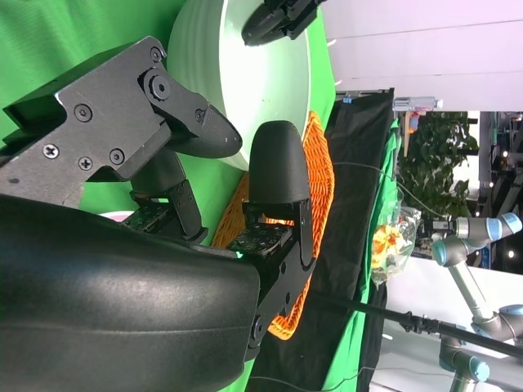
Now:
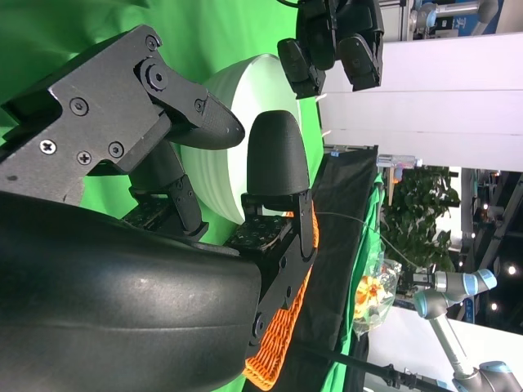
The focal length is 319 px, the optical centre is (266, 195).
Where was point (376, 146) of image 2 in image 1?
[392, 89]
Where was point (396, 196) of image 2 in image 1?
[412, 147]
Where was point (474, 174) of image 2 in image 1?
[494, 120]
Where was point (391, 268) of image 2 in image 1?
[410, 215]
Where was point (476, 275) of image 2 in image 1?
[500, 219]
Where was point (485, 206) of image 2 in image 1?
[505, 153]
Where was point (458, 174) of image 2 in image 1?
[477, 121]
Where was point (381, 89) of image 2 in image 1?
[393, 30]
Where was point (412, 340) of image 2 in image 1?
[430, 289]
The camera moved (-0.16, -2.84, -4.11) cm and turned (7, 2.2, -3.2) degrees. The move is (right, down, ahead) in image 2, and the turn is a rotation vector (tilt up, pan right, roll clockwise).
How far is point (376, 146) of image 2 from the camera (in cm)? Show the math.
In image 1: (392, 89)
Lens distortion: small
Corrected for the turn = (392, 89) rotated by (-7, -2.2, 3.2) degrees = (379, 138)
Parallax in y = 138 - 146 = -8 px, too small to triangulate
Estimated depth: about 131.7 cm
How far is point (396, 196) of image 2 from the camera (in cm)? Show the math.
In image 1: (412, 147)
Lens distortion: small
Corrected for the turn = (412, 147) rotated by (-7, -2.2, 3.2) degrees = (397, 194)
Parallax in y = 194 - 196 = -2 px, too small to triangulate
Estimated depth: about 430.9 cm
